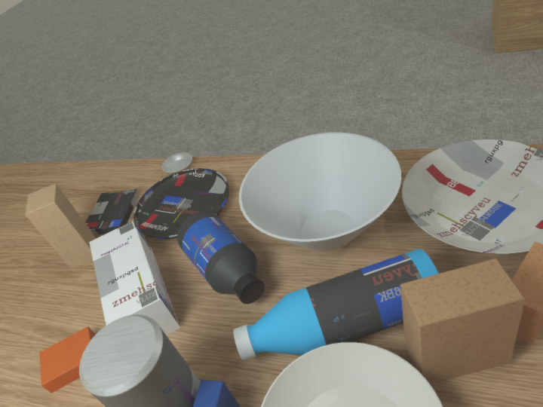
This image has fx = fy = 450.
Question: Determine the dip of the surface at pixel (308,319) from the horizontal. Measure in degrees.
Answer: 32

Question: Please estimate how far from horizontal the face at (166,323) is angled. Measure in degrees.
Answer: 90

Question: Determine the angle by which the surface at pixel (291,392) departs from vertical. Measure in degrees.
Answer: 38

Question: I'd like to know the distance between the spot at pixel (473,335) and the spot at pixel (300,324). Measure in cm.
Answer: 13.9

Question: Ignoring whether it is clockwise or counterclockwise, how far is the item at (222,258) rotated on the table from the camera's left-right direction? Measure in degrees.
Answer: 55

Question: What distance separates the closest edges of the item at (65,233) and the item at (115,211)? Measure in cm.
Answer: 0.8

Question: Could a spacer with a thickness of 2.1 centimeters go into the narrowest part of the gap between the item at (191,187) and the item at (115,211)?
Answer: no

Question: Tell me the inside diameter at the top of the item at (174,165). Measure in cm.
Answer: 4.7

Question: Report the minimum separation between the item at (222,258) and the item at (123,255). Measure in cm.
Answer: 3.6

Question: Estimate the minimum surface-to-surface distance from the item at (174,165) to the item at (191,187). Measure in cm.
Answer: 0.6

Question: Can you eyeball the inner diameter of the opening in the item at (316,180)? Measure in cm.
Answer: 17.0

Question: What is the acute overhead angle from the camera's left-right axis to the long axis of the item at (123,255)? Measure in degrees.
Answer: 65

